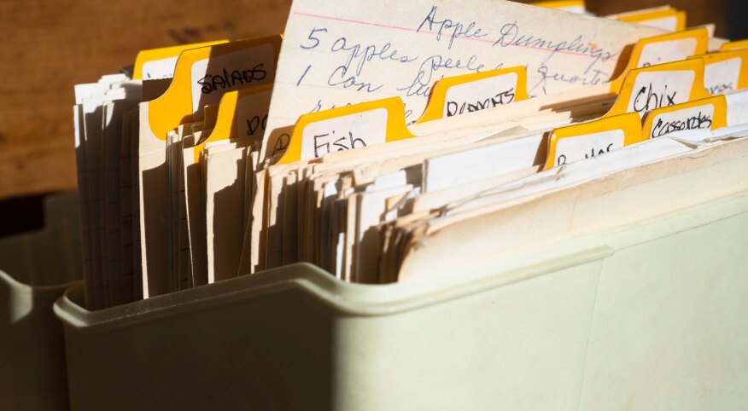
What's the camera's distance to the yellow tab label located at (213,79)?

33.2 centimetres

